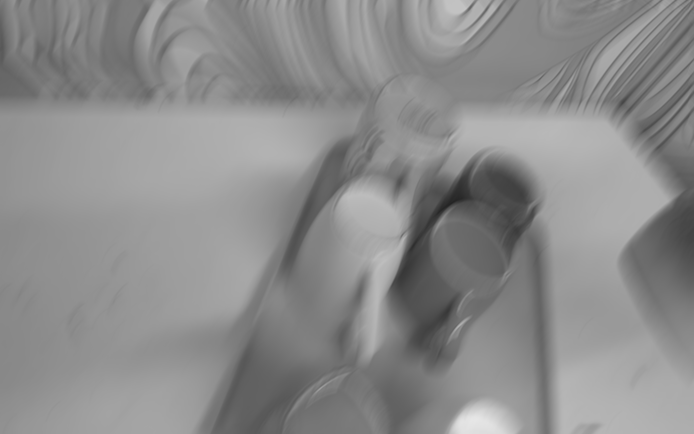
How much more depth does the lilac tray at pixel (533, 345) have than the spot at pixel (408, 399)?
58 mm
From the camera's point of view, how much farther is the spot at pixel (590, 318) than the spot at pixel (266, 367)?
110 mm
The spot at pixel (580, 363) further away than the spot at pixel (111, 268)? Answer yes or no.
Yes
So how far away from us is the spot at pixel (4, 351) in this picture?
319 mm
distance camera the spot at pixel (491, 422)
257 mm
